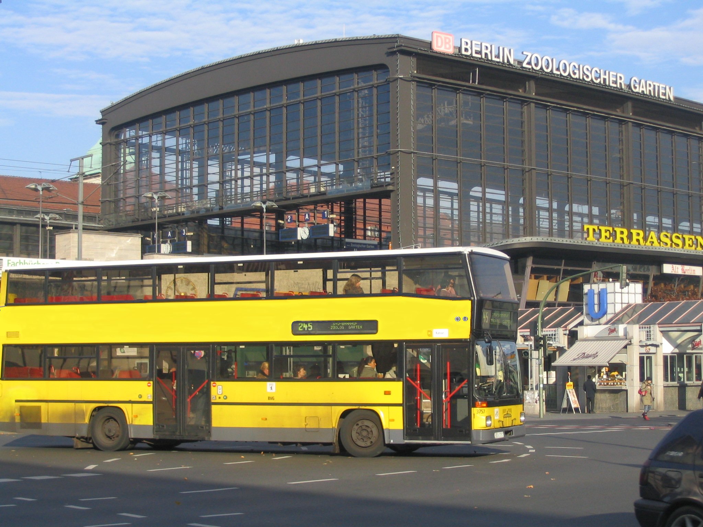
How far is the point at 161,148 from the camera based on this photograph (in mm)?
66188

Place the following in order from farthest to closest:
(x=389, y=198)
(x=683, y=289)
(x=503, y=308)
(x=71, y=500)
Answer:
(x=683, y=289), (x=389, y=198), (x=503, y=308), (x=71, y=500)

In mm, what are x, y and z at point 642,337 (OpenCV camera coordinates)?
(13237, 3354, 41094)

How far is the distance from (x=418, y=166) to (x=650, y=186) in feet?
67.3

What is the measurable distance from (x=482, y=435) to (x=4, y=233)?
6219cm

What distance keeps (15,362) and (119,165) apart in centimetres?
4991

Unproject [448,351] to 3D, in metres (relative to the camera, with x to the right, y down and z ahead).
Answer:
(1.92, 1.75, 17.83)

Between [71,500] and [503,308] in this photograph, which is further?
[503,308]

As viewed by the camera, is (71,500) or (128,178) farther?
(128,178)

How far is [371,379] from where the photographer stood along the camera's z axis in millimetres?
18250

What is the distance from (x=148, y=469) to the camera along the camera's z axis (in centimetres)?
1683

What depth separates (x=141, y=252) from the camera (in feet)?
206

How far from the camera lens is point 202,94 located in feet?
207

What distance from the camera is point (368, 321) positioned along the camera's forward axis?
18312 millimetres

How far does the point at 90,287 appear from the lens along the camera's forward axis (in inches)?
800

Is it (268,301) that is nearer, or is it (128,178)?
(268,301)

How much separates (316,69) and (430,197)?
1104 centimetres

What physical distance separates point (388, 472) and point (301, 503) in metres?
3.79

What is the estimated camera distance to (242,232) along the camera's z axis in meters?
62.8

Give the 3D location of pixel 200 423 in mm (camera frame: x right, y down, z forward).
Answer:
(-3225, 3424, 19328)

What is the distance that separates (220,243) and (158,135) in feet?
33.4

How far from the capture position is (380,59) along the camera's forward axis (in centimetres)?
5256

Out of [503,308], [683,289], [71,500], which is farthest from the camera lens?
[683,289]
